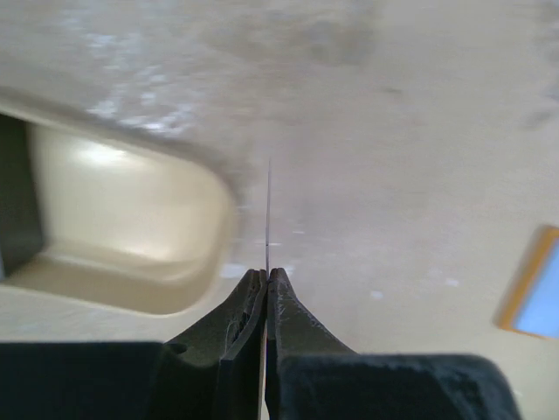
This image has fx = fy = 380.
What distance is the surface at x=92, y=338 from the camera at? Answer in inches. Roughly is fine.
Around 11 inches.
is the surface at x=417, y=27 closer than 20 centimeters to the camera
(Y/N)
N.
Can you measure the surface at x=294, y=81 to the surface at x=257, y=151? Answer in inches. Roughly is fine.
Around 2 inches.
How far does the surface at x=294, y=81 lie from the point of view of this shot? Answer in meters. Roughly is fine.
Around 0.25 meters.
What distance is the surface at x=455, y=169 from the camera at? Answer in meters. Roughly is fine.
Around 0.29 meters.
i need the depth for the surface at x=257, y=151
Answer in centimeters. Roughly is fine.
Around 26 centimeters.
